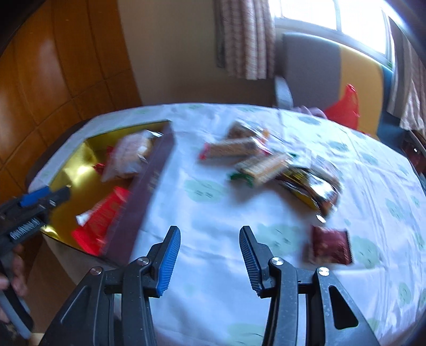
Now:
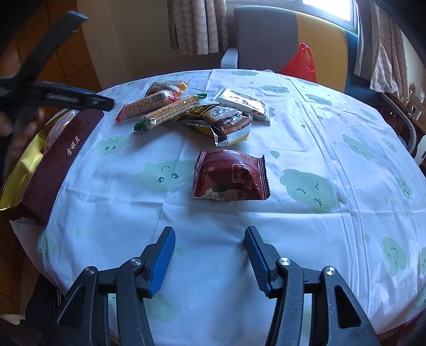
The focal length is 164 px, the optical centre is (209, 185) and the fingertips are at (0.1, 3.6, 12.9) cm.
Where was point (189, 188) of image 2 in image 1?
[299, 253]
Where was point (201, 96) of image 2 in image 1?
[292, 156]
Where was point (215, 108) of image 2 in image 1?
[312, 178]
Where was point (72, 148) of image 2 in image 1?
[152, 184]
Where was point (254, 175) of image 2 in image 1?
[344, 248]
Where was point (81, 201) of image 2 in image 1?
[186, 255]
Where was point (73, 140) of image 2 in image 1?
[153, 173]
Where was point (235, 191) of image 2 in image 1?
[331, 258]
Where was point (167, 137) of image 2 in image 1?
[267, 196]
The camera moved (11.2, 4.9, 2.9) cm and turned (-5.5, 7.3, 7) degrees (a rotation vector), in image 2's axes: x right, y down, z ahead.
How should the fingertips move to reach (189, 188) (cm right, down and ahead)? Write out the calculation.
In image 1: (299, 253)
Lens distortion: too large to triangulate
Estimated depth: about 15.4 cm
Right of the camera = (x - centre x) * depth / focal length = (189 - 209) * 15.4 / 164 = -1.9 cm
Down from the camera = (y - centre y) * depth / focal length = (188 - 185) * 15.4 / 164 = 0.3 cm
From the fingertips = (right, down, depth) - fingertips = (-1.9, 0.3, 15.4) - (0.1, 3.6, 12.9) = (-2.0, -3.3, 2.5) cm
Between the fingers? no
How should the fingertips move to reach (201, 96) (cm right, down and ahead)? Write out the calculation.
In image 1: (292, 156)
Lens distortion: too large to triangulate
Estimated depth: about 22.3 cm
Right of the camera: about -1.2 cm
Down from the camera: about -13.6 cm
From the fingertips = (right, down, depth) - fingertips = (-1.2, -13.6, 22.3) - (0.1, 3.6, 12.9) = (-1.3, -17.2, 9.4) cm
Between the fingers? no
